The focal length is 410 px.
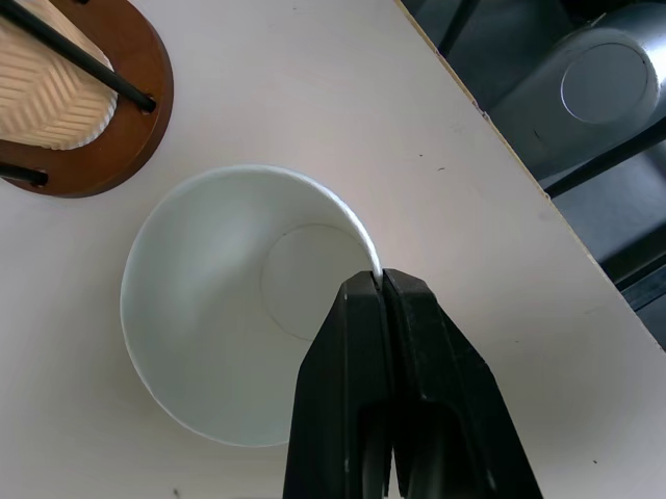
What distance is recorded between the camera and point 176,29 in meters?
0.211

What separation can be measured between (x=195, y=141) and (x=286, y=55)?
0.064 metres

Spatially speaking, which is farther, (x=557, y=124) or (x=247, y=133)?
(x=557, y=124)

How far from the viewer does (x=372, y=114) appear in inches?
8.12

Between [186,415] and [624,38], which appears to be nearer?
[186,415]

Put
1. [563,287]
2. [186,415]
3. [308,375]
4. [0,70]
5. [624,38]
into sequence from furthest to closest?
[624,38] → [563,287] → [0,70] → [186,415] → [308,375]

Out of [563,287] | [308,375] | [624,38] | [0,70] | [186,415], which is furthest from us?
[624,38]

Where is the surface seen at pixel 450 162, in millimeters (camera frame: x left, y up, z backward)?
(-58, 44, -205)

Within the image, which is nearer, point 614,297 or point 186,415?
point 186,415

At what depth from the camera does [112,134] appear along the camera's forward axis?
0.204 meters

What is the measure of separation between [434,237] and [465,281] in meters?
0.027

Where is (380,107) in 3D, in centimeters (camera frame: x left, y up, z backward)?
(-2.3, 7.2, -20.6)

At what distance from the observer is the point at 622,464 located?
0.666 feet

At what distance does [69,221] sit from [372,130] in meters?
0.165

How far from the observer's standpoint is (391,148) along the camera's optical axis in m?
0.206

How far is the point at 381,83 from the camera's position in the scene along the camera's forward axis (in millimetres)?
206

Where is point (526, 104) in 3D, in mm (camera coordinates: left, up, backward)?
(-175, 134, -372)

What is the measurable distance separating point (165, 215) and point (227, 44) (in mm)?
138

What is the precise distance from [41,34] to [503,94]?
16.09 inches

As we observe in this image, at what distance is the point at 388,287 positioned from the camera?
0.272ft

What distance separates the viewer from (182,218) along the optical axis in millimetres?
118

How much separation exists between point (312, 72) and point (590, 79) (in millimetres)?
246

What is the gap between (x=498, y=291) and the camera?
205 millimetres
